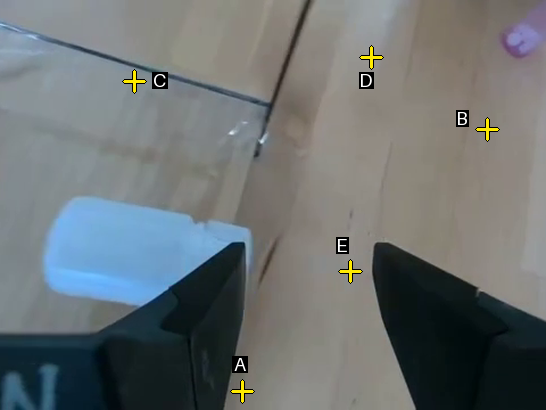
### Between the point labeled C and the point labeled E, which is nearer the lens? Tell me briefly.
The point labeled C, I think.

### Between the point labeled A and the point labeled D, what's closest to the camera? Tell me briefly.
The point labeled A.

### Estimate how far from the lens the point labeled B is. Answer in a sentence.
The point labeled B sits about 23.7 centimeters away.

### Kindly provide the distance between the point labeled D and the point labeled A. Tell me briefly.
~20.8 centimeters

